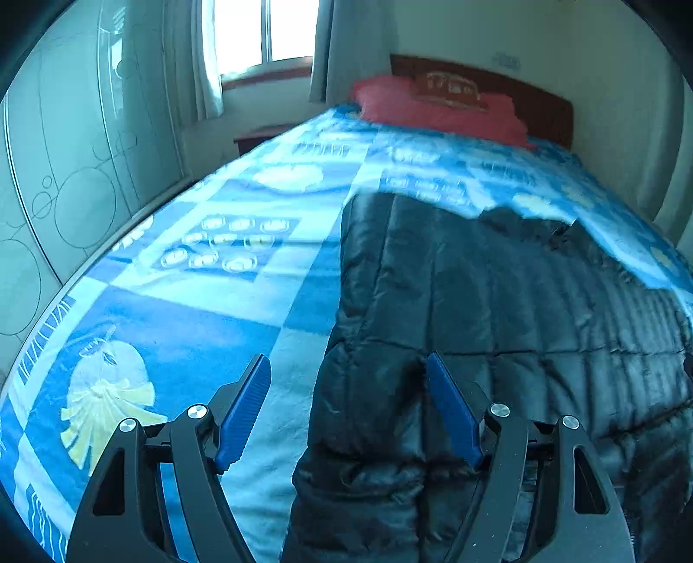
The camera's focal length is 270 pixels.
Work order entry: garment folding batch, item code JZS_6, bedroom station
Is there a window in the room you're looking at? Yes, there is.
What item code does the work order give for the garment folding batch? JZS_6
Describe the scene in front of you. You are looking across a bed covered with a blue and white patterned spread, with a black quilted jacket lying on it. Red pillows rest against a dark wooden headboard at the far end, near a bright window with curtains. A pale panel with circle designs stands along the left side, and your two grippers reach in from the bottom.
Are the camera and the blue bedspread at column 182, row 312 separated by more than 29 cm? Nope
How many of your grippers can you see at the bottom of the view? You can see two grippers.
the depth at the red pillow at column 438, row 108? 87.9 cm
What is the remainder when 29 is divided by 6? The remainder is 5.
